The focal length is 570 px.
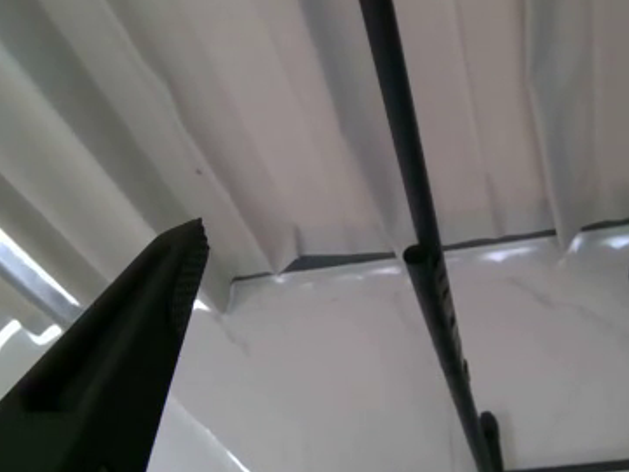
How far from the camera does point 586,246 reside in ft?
4.347

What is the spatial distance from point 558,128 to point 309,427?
84.3cm

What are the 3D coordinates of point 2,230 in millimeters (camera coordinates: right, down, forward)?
(-723, -10, 1402)

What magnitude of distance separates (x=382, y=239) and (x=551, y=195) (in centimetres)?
42.6

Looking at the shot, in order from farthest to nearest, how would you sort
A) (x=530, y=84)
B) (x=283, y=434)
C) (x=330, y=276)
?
(x=330, y=276) > (x=283, y=434) > (x=530, y=84)

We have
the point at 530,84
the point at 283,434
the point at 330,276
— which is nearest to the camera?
the point at 530,84

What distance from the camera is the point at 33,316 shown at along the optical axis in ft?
5.378

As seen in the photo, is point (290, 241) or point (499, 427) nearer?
point (499, 427)

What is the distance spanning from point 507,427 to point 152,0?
1053mm

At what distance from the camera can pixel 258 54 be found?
43.37 inches

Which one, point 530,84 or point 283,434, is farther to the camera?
point 283,434

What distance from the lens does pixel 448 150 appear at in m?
1.254

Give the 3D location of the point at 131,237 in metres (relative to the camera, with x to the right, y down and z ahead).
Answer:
(-0.434, 0.007, 1.415)

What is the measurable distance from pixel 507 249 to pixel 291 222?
1.837ft

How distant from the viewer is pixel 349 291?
57.36 inches

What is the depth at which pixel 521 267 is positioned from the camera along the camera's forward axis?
4.422 ft

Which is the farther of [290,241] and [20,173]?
[290,241]

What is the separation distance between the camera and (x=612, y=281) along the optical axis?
1.238 metres

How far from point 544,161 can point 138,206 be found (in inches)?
35.89

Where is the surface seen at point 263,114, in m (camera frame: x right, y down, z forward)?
(-0.102, -0.256, 1.222)

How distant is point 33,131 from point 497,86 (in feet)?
3.089

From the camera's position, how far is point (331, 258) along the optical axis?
1.530 meters

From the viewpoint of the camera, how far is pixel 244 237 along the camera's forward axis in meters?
1.496
